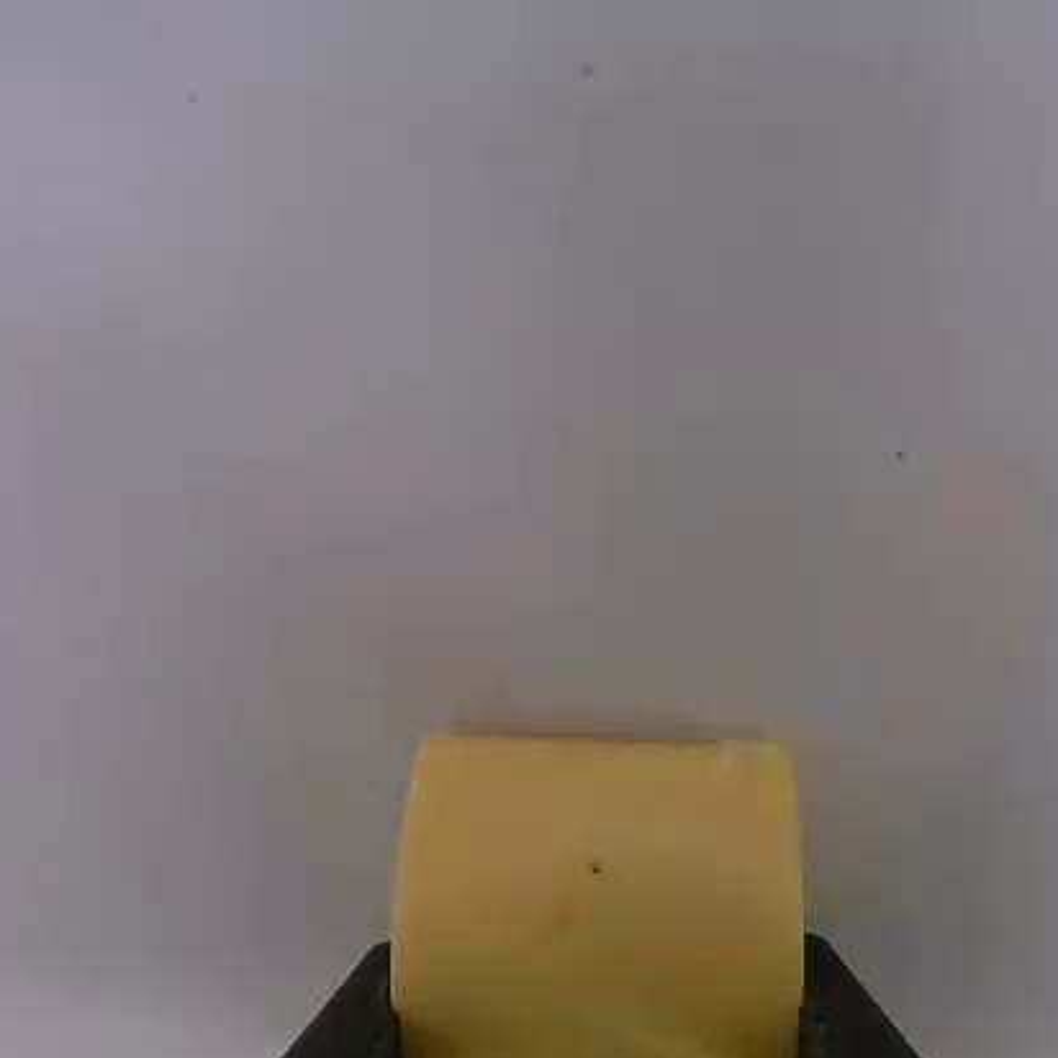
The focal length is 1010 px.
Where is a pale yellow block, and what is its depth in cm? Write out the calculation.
Location: (602, 900)
Edges: (394, 984), (799, 984)
Apparent span = 799 - 394 = 405 px
Real span ~ 3.2 cm
Depth = focal length * real span / apparent span = 1010 * 3.2 / 405 = 8.0 cm
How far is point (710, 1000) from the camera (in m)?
0.08
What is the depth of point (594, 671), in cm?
8.7
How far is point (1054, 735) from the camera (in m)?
0.09
